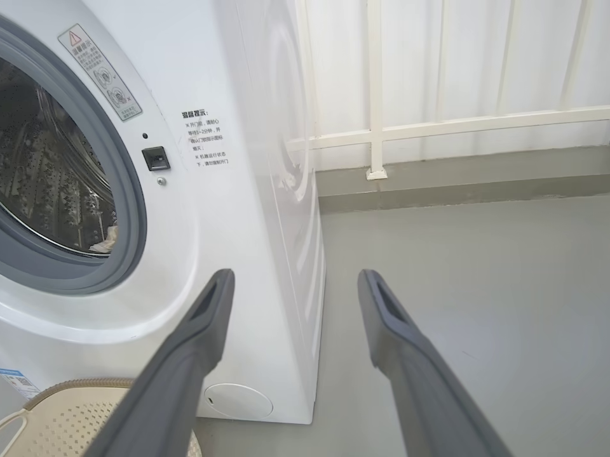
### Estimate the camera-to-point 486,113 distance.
roughly 35.0 in

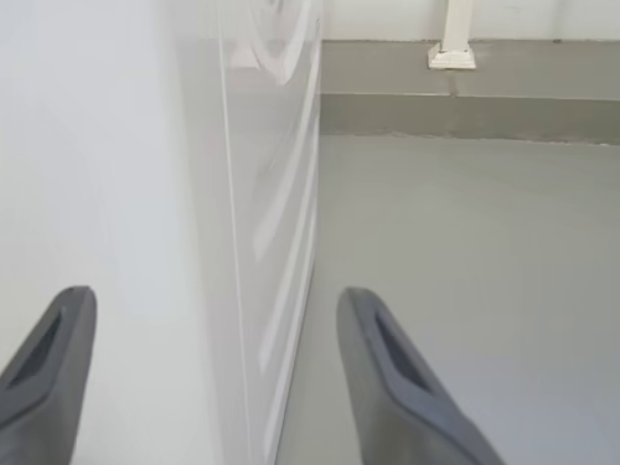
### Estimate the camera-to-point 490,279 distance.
roughly 25.5 in

